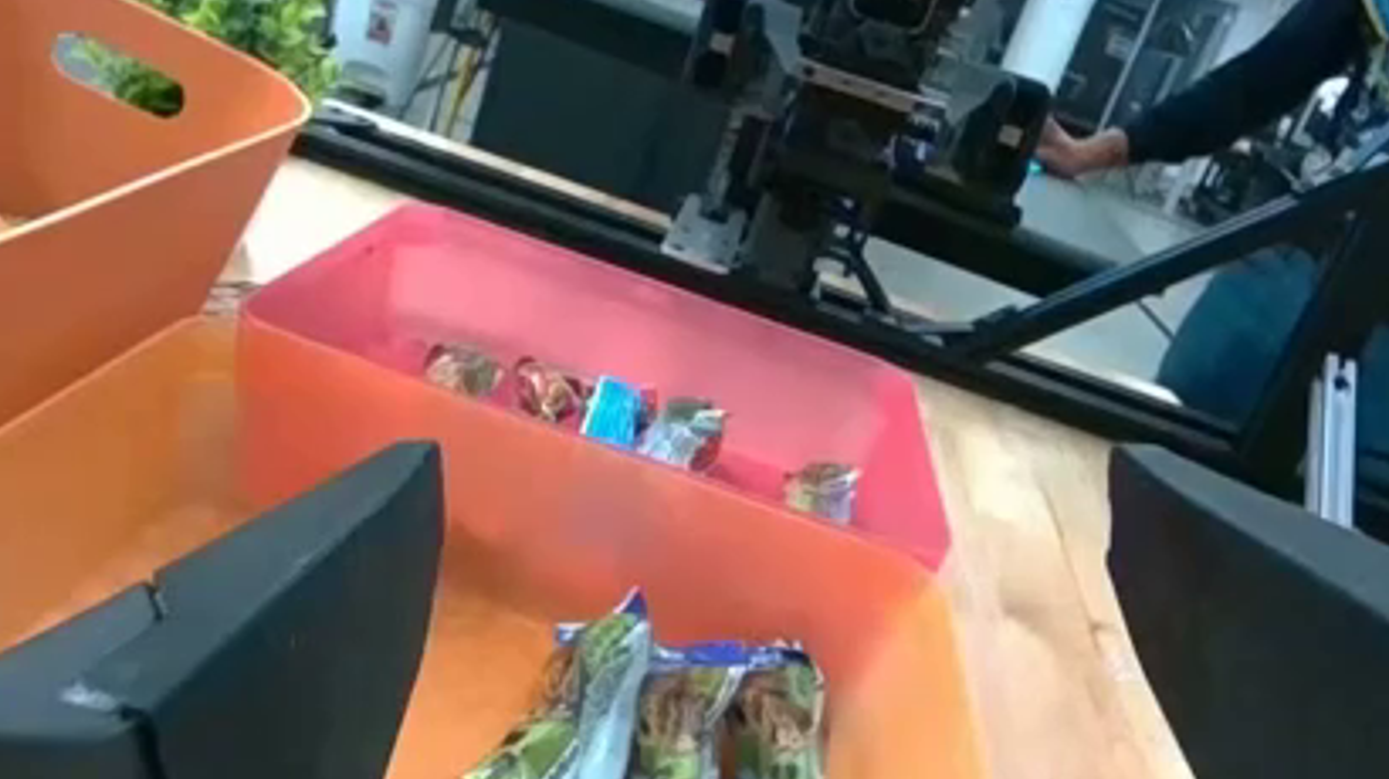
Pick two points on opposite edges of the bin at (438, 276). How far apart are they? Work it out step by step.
True size ≈ 26.0 cm
Opposite edges: (325, 252), (933, 474)
Size in the image = √((933 - 325)² + (474 - 252)²) = 647 px
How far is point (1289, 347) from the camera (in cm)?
72.2
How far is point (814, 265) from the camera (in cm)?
73.9
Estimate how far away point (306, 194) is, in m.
0.70
